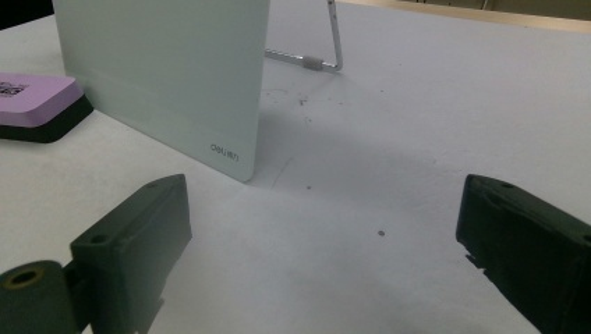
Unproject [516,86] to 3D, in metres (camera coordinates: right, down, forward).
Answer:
(0.169, -0.061, 0.229)

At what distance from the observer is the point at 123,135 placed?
0.714 ft

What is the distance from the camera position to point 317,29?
33.7 centimetres

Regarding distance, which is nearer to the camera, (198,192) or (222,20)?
(222,20)

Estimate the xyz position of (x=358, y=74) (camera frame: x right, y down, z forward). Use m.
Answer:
(0.055, -0.080, 0.261)

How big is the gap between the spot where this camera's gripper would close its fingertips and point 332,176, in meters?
0.065

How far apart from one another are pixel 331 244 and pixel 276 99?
136mm

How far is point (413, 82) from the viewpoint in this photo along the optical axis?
0.244 metres

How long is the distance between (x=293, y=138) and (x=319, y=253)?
8.8 centimetres

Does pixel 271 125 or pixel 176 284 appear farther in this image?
pixel 271 125

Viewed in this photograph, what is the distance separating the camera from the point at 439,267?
13.1 cm

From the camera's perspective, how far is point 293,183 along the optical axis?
6.82 inches

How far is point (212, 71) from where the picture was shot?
0.530ft

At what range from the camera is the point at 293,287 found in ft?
0.421

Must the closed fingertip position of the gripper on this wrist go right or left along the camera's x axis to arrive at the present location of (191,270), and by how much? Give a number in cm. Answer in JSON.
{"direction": "left", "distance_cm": 5.6}

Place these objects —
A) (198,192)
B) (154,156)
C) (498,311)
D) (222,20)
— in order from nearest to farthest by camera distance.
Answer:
(498,311) < (222,20) < (198,192) < (154,156)

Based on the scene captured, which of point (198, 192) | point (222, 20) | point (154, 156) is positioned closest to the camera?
point (222, 20)

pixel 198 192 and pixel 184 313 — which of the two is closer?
pixel 184 313

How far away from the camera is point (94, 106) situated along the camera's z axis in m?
0.246

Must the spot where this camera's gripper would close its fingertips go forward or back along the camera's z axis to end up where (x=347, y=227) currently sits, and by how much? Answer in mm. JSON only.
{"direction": "forward", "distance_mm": 37}

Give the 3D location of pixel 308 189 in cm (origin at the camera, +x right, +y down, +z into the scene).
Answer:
(0.8, 1.3, 16.9)

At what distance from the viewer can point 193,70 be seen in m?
0.169

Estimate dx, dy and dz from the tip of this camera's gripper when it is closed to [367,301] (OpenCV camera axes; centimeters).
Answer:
(2.0, 4.8, 1.0)

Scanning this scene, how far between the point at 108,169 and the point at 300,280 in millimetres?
144

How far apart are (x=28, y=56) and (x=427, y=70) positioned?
0.421 metres

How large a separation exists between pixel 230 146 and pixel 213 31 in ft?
0.199

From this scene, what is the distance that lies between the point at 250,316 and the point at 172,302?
0.034 meters
